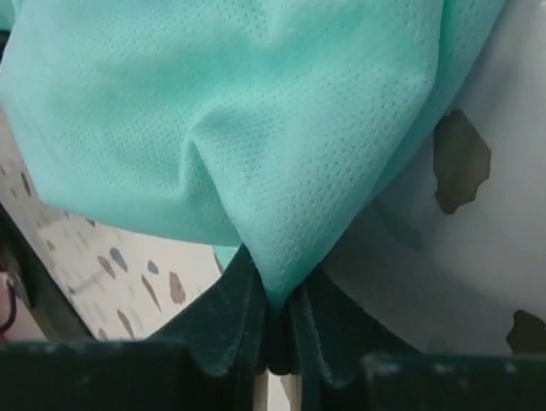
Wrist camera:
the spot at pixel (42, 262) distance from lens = 44.9 cm.
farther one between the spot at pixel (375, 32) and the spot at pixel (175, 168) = The spot at pixel (175, 168).
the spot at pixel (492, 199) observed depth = 9.8 cm.
